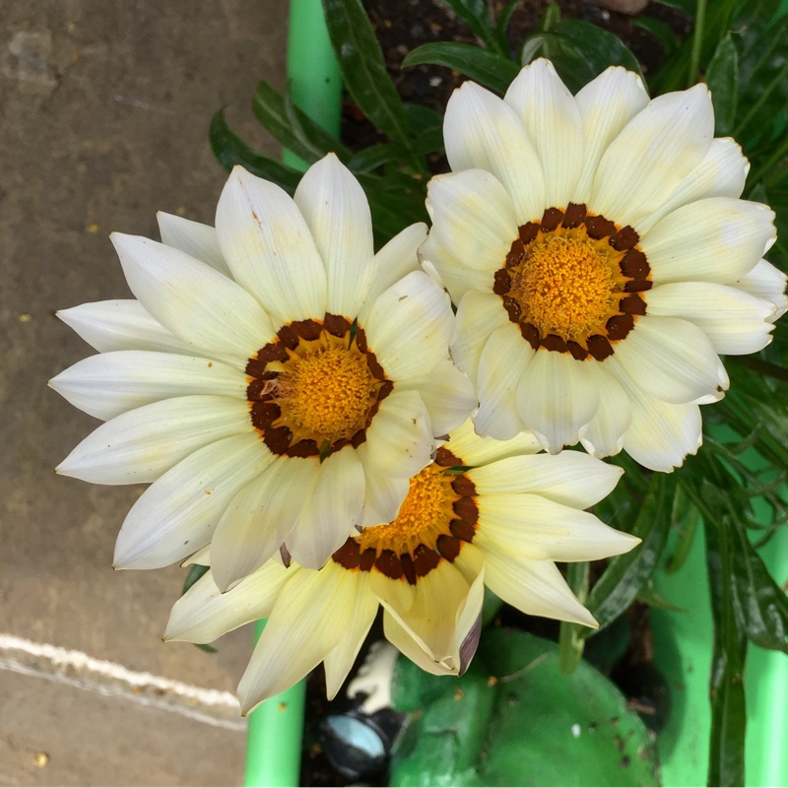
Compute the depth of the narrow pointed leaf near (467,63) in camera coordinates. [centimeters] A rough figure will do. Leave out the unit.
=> 24
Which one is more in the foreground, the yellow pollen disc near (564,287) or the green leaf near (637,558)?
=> yellow pollen disc
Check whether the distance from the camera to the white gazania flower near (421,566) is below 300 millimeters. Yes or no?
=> yes
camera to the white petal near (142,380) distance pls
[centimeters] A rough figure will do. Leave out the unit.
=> 19
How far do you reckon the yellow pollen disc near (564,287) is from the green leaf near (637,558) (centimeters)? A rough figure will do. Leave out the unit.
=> 7
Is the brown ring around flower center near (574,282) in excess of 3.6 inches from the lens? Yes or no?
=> yes
